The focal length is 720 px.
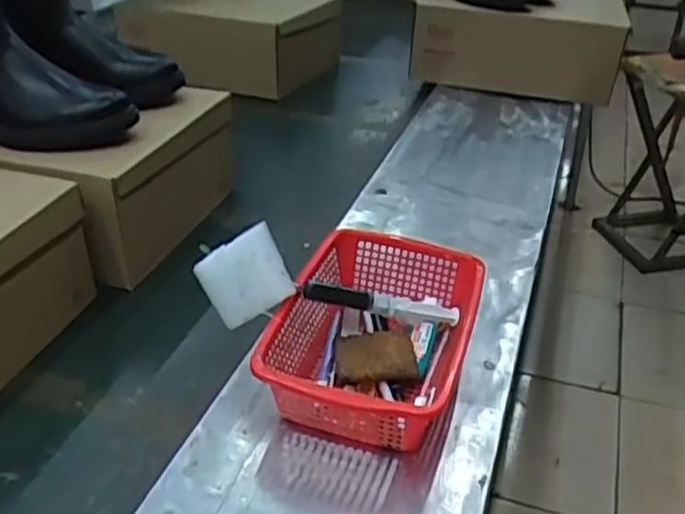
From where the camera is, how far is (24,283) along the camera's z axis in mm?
636

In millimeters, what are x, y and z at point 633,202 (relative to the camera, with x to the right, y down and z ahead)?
(1018, -191, 2512)

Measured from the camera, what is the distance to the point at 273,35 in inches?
42.19

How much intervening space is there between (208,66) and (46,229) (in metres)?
0.578

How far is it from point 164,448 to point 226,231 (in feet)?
1.139

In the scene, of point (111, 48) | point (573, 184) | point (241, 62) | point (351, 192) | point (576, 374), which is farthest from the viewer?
point (573, 184)

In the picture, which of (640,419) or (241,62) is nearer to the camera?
(241,62)

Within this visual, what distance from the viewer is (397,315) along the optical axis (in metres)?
0.636

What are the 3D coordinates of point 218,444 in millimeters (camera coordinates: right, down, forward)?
(-95, 145, 552)

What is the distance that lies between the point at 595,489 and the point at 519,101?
0.843m

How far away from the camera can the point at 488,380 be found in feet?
2.027

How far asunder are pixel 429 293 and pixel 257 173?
61.3 cm

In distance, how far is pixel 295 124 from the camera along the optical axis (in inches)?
45.09

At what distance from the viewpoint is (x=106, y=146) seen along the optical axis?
29.63 inches

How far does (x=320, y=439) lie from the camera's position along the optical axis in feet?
1.834

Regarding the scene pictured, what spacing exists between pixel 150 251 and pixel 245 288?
21.1 centimetres

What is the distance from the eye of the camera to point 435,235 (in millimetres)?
846

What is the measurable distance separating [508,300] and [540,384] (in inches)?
43.55

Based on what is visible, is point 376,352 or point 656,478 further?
point 656,478

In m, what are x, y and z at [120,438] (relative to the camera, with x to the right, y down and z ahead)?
(-0.180, 0.147, 0.583)

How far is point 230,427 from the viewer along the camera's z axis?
56.6 centimetres

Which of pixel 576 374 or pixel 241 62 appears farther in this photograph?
pixel 576 374

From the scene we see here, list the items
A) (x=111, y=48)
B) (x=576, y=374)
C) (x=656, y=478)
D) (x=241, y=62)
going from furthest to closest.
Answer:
(x=576, y=374) → (x=656, y=478) → (x=241, y=62) → (x=111, y=48)
